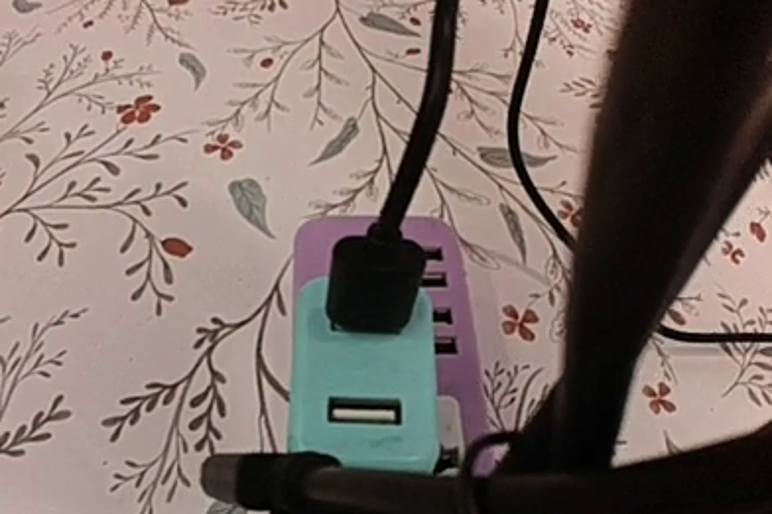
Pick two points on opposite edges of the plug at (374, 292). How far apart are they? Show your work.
Physical span ≈ 1.6 cm
Opposite edges: (372, 331), (379, 237)
Apparent span = √((379 - 372)² + (331 - 237)²) = 94 px
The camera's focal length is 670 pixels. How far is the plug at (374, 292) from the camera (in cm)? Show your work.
Distance = focal length · physical span / apparent span = 670 · 1.6 / 94 = 11.4 cm
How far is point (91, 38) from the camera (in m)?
0.288
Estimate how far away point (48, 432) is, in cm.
18.2
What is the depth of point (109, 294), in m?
0.210
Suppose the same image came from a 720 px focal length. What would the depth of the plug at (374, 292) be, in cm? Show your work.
Distance = focal length · physical span / apparent span = 720 · 1.6 / 94 = 12.3 cm
